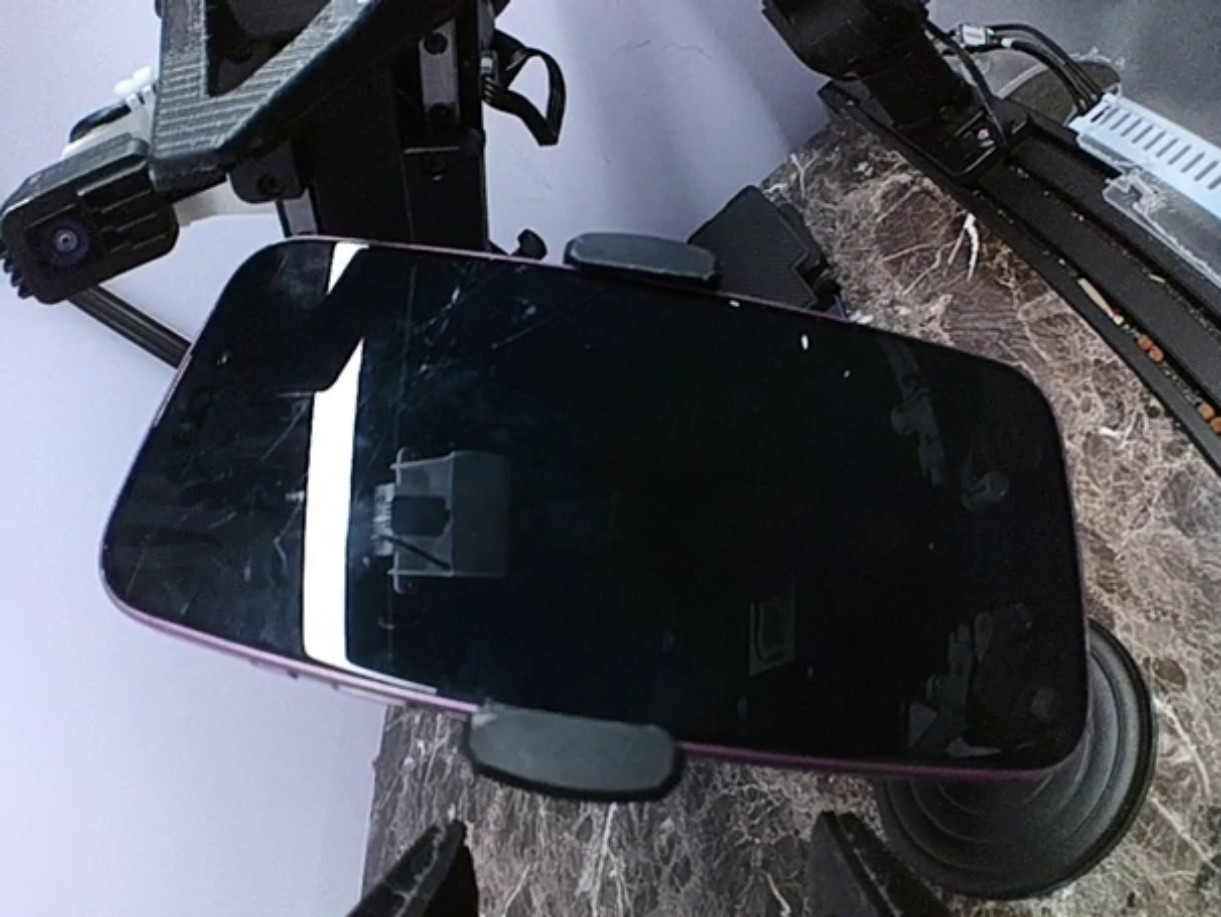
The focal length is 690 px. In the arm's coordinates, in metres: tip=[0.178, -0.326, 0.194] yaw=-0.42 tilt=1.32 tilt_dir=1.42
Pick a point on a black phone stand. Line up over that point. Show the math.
Black phone stand: pixel (567, 756)
Spot straight below the gripper: (1029, 898)
Gap right in the picture ≈ 0.016 m (measured in the arm's xy plane; from this camera angle, the point appears left of the landing spot)
Gap up in the picture ≈ 0.003 m
Picture right, in the arm's axes = (cos(yaw), sin(yaw)) = (cos(-0.42), sin(-0.42)) = (0.913, -0.408)
Picture up, in the arm's axes = (-sin(yaw), cos(yaw)) = (0.408, 0.913)
Move = gap right × picture right + gap up × picture up = 0.016 × (0.913, -0.408) + 0.003 × (0.408, 0.913) = (0.016, -0.004) m
New position = tip + move = (0.178, -0.326) + (0.016, -0.004) = (0.194, -0.330) m
Length of the move = √(0.016² + (-0.004)²) = 0.016 m
Lined up to begin with (within 0.02 m)? 0.016 < 0.02, so yes
